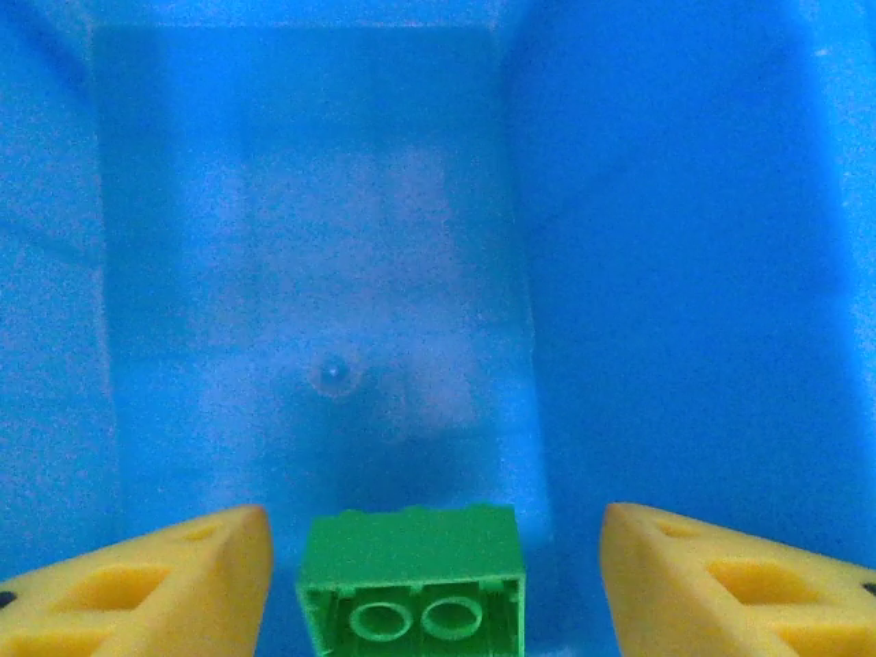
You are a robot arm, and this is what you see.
Operator question: how far should I jog the arm left/right and up/down to center on the blue bin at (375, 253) in centimetres? To line the gripper up with the blue bin, it should move 1.7 cm to the left and 2.1 cm up.
teleop check: sideways distance from claw to the green lego in centimetres? With respect to the gripper tips, the lateral displacement of the green lego is 0.3 cm to the left.
20 cm forward along the gripper axis — would that still leave it short of the blue bin? No.
If I want the jaws centered on the green lego vertically in the wrist view, how far up or down do I go in centimetres? On the wrist cam picture, the green lego is away from where the fingers aim, vertically, by 0.5 cm down.
What depth does the camera see the green lego at in centimetres? The green lego has a depth from the camera of 9.0 cm.
